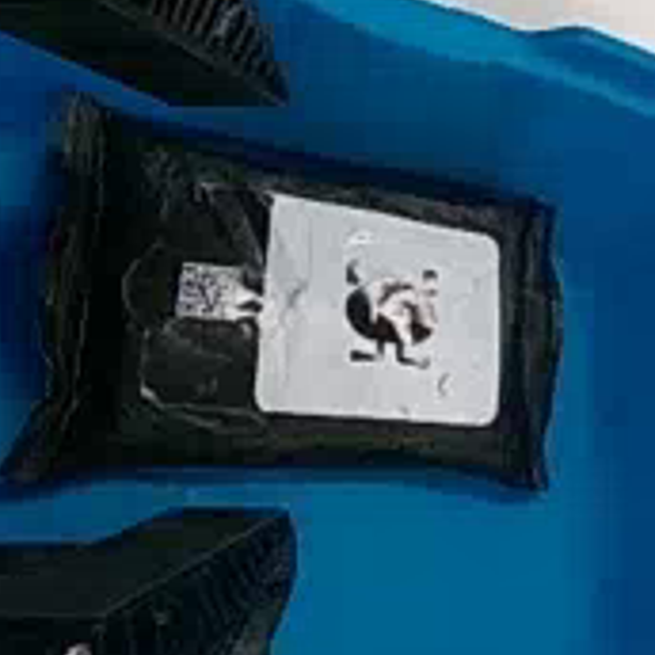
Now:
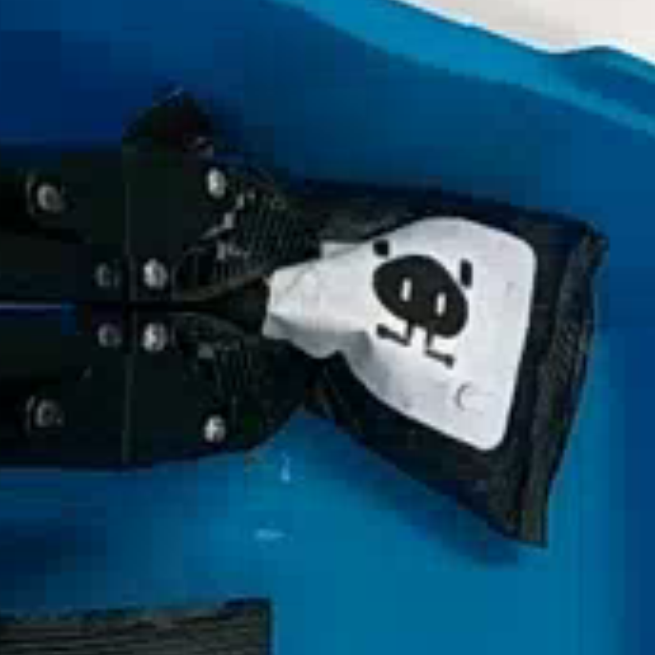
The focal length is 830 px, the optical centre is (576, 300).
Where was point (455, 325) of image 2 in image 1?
moved
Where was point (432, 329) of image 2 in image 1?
moved
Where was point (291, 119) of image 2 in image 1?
[290, 97]
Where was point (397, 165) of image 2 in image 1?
[388, 135]
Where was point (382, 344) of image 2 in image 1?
moved
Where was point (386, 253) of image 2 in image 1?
moved
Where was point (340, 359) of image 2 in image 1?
moved
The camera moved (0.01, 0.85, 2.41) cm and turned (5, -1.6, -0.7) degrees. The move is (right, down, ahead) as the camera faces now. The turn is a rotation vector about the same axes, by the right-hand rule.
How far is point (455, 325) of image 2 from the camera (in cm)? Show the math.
Same point in image 1: it moved, so can't triangulate
Estimated depth ≈ 20.8 cm
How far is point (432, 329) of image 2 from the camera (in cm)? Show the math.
Same point in image 1: it moved, so can't triangulate
Estimated depth ≈ 20.4 cm
